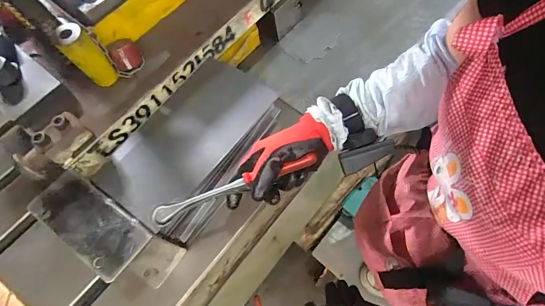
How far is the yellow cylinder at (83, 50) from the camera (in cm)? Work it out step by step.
Edge pixels: (57, 27), (116, 81)
Actual size ≈ 11.7 cm
Size in pixels = sqrt((116 - 57)^2 + (81 - 27)^2) = 80 px
Focal length ≈ 340 px
Distance = focal length * actual size / size in pixels = 340 * 11.7 / 80 = 49.7 cm
